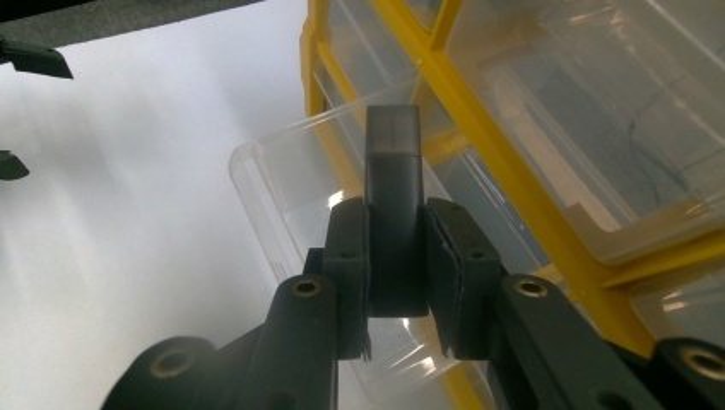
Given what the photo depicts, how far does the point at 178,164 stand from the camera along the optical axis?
370 mm

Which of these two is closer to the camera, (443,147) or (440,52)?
(440,52)

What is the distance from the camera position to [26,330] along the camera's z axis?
294 millimetres

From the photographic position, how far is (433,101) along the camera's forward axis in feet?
0.696

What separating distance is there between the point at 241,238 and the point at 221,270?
0.034 metres

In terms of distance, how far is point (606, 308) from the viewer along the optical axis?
0.424 ft

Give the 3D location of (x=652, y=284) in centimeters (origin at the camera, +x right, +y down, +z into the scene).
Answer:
(9.5, 2.6, 12.0)

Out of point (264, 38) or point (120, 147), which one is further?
point (264, 38)

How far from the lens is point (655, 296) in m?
0.120

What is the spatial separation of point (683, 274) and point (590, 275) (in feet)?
0.089

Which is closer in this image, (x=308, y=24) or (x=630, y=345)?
(x=630, y=345)

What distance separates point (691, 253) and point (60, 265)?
41.3cm

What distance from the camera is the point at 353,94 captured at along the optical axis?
0.275m

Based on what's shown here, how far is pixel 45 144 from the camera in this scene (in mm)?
363

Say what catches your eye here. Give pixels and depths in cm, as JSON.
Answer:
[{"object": "small dark block", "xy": [394, 183], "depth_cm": 9.5}]

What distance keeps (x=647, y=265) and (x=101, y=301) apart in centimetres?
36.8

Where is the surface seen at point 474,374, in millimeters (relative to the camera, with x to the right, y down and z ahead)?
(87, 132, 286)

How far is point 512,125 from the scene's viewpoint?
0.154 meters
